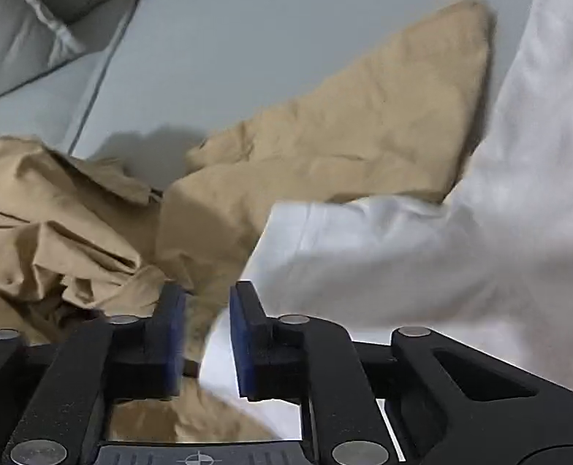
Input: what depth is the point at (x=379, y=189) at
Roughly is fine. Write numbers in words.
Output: two hundred fifty millimetres
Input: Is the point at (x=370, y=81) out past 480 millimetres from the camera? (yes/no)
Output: no
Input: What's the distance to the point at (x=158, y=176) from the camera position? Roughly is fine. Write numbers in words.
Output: three hundred sixty-one millimetres
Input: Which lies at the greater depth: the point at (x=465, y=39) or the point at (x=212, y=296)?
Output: the point at (x=465, y=39)
